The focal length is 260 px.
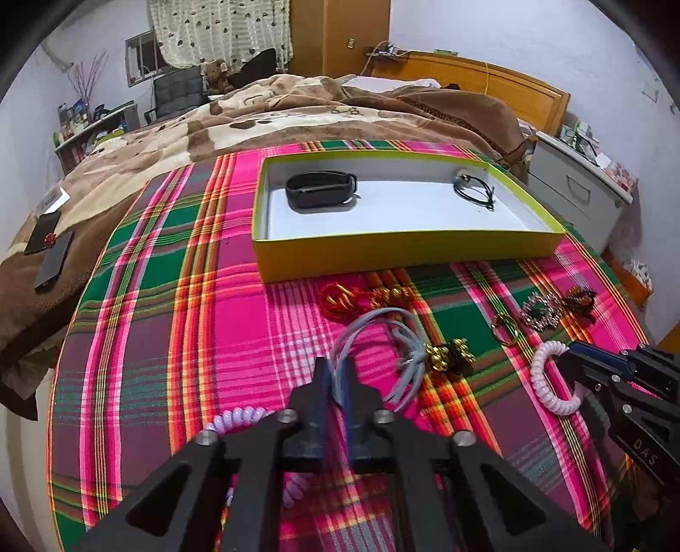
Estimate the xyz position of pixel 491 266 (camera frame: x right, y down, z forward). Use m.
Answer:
(0.126, -0.025, 0.186)

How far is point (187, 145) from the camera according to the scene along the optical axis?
1.766ft

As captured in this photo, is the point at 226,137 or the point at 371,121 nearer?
the point at 226,137

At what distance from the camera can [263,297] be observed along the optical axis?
0.158 meters

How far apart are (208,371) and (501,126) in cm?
100.0

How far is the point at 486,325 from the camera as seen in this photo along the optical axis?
0.490ft

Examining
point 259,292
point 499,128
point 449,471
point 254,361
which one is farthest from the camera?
point 499,128

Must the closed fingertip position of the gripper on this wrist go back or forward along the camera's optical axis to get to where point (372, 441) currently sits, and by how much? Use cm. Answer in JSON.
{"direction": "back", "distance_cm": 5.9}

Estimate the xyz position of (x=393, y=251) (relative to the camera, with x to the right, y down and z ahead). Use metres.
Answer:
(0.036, -0.029, 0.164)

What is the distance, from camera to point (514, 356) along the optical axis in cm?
13.4

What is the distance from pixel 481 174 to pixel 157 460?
1.368 ft

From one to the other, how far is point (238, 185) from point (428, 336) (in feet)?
0.815

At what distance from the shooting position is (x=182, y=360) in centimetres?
12.6

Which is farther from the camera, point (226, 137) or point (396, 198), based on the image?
point (226, 137)

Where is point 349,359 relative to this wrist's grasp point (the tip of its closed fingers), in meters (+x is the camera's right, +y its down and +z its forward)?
(0.006, -0.006, -0.014)

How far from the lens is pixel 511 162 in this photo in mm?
613

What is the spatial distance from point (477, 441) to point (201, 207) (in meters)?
0.282

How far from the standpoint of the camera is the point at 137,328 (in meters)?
0.136

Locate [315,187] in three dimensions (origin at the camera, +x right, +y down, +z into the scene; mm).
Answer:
(-19, -97, 216)

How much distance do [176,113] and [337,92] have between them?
1.435m

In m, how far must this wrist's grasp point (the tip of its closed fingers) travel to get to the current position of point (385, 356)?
0.026

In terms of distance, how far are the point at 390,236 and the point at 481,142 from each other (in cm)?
76.8

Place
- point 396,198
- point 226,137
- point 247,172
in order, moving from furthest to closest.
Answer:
point 226,137, point 247,172, point 396,198

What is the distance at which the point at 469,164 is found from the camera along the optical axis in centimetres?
27.1

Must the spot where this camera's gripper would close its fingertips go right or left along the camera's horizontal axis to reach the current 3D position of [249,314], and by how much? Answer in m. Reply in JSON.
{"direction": "left", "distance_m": 0.052}

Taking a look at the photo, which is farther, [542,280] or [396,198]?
[396,198]

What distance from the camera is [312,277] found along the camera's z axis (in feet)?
0.554
